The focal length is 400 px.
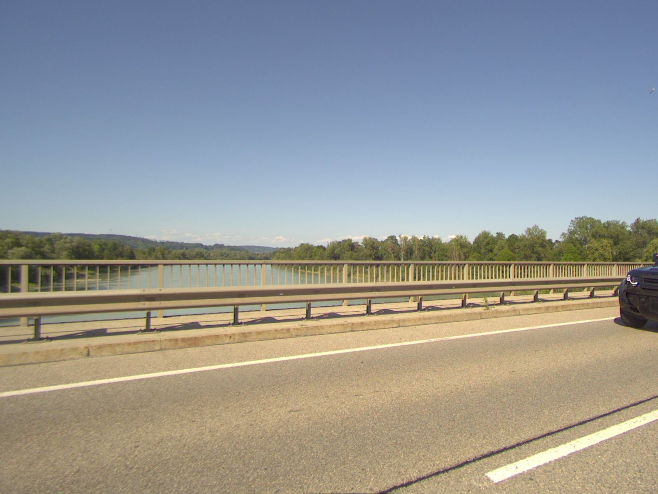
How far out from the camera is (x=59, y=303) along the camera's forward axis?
220 inches

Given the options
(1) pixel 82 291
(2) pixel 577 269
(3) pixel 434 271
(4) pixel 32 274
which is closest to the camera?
(1) pixel 82 291

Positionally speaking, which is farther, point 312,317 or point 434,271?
point 434,271

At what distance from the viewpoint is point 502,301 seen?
9.76m

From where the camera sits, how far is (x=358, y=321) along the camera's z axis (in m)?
7.34

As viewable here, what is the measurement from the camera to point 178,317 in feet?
23.8

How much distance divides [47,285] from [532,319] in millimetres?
8957

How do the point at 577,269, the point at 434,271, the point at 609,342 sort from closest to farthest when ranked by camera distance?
the point at 609,342, the point at 434,271, the point at 577,269

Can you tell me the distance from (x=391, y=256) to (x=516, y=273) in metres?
4.69

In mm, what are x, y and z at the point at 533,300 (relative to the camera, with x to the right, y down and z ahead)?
(5267, 1319, 10095)

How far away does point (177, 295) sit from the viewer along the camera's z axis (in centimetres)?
623

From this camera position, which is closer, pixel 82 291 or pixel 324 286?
pixel 82 291

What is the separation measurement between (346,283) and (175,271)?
10.3 ft

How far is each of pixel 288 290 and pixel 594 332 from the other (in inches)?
220

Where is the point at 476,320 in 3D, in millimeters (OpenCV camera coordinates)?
(2988, 1432, 8010)

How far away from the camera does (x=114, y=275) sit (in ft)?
23.6

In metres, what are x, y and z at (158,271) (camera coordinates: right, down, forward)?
(-3.01, 0.42, 7.43)

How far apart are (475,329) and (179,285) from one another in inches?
199

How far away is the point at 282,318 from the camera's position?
7.27 m

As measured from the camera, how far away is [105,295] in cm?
580

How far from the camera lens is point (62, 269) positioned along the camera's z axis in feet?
22.1

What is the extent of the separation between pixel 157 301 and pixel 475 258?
27.1 ft

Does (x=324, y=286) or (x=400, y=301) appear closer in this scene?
(x=324, y=286)
